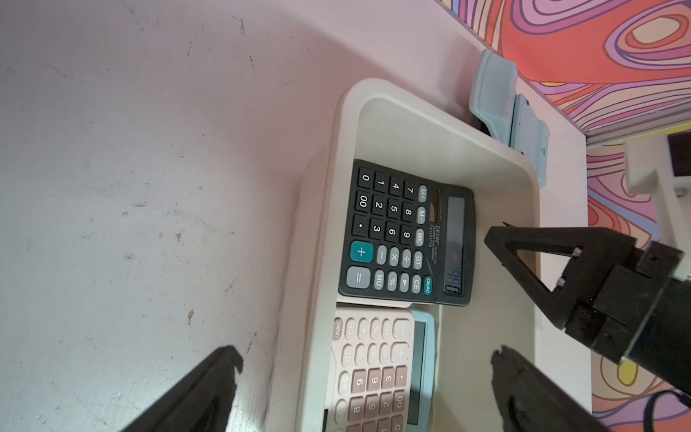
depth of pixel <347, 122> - 15.4 centimeters.
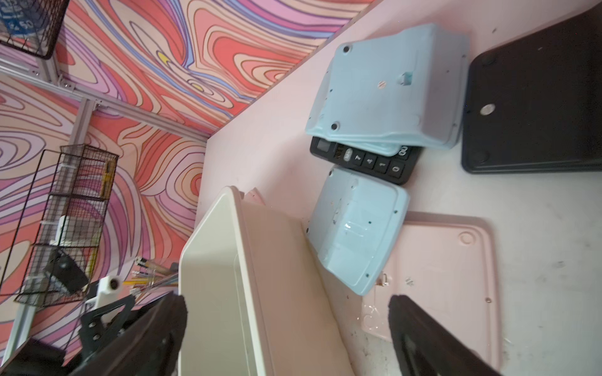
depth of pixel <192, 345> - 33.2 centimeters.
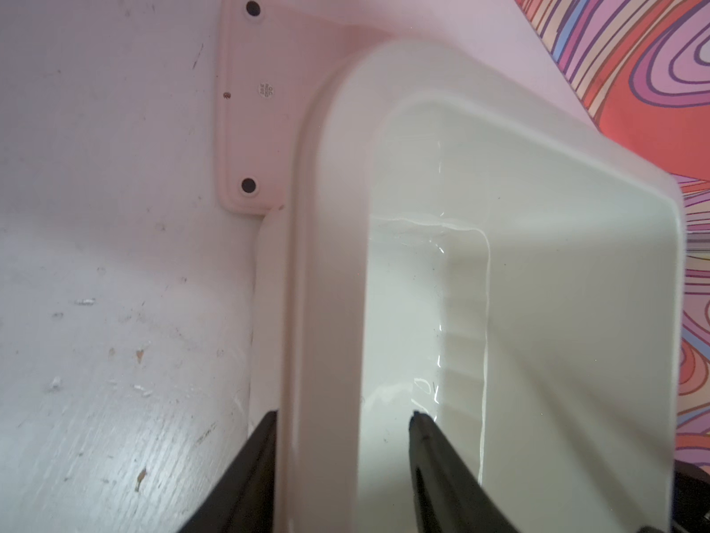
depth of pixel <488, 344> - 23.7 centimeters.
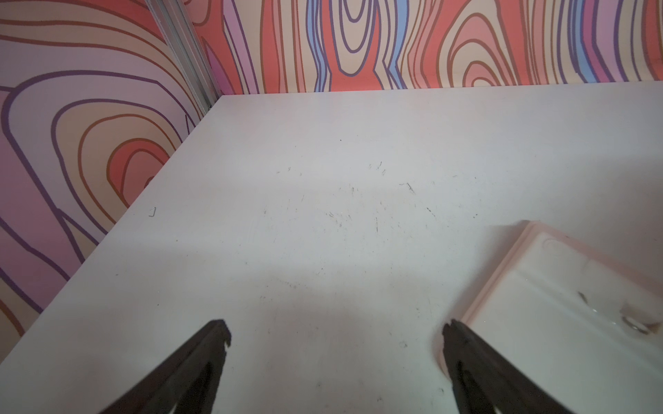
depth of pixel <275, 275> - 18.9 centimeters.
